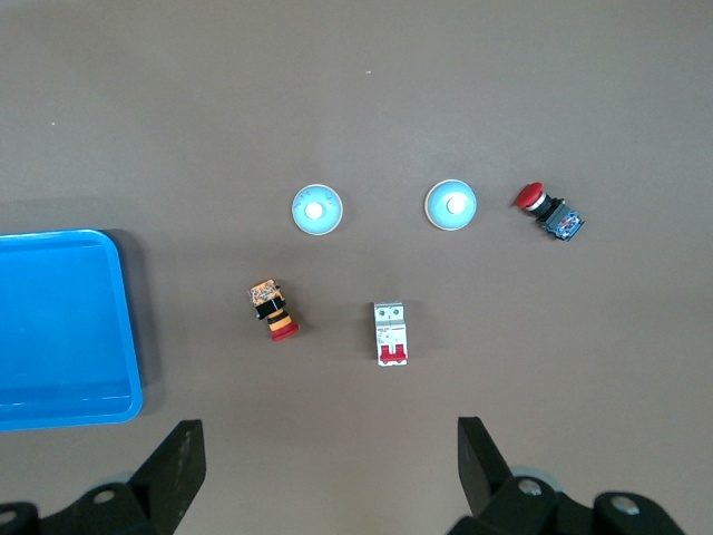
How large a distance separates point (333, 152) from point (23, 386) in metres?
0.542

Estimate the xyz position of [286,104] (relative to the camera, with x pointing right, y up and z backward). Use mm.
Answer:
(-90, 207, -538)

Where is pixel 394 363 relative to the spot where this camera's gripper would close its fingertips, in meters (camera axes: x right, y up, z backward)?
(0.055, -0.057, -0.370)

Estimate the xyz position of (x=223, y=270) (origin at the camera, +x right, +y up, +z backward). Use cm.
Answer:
(-18.0, -0.1, -57.3)

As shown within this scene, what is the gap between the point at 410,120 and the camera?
1.772 feet

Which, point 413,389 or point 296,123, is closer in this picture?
point 296,123

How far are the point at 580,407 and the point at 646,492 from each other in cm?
16.9

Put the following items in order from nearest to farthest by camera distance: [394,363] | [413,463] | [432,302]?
[394,363], [432,302], [413,463]

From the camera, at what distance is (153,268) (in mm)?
574

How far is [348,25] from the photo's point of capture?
0.522 metres

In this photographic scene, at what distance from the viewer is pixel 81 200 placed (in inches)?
22.04

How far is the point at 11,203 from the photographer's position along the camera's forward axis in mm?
562

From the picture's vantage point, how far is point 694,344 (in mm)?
581

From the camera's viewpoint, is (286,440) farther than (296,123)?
Yes

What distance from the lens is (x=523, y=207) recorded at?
1.817 feet

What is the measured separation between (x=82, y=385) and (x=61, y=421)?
0.051 meters

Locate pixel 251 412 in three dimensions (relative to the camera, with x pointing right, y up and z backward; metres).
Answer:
(-0.152, -0.203, -0.606)

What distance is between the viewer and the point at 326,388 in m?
0.599

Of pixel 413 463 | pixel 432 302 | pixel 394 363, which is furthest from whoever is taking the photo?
pixel 413 463

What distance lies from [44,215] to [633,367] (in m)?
0.820

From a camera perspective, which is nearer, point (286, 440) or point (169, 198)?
point (169, 198)

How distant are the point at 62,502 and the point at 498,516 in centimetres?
77.7

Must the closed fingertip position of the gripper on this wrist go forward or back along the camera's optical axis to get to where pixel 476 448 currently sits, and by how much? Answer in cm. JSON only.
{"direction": "back", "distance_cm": 3.9}

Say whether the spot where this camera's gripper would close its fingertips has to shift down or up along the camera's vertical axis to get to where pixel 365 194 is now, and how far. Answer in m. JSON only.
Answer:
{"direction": "up", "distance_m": 0.156}

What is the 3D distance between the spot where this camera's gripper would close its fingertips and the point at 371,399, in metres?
0.454

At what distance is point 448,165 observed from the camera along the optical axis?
54.8 centimetres

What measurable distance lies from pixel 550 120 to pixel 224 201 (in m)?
0.427
